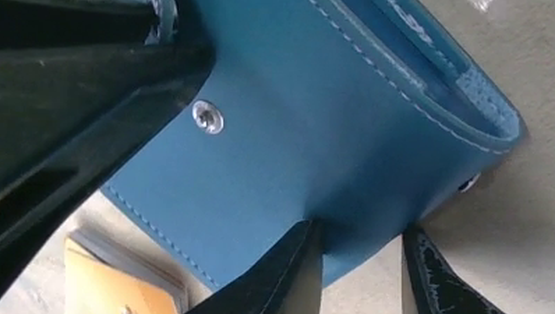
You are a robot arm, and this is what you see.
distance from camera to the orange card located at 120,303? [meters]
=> 0.24 meters.
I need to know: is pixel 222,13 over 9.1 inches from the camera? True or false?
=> False.
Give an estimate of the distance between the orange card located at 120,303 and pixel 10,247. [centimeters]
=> 13 centimeters.
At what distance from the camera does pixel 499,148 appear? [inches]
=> 4 inches.
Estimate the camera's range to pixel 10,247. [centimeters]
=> 11 centimeters.
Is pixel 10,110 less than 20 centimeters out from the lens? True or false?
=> True.
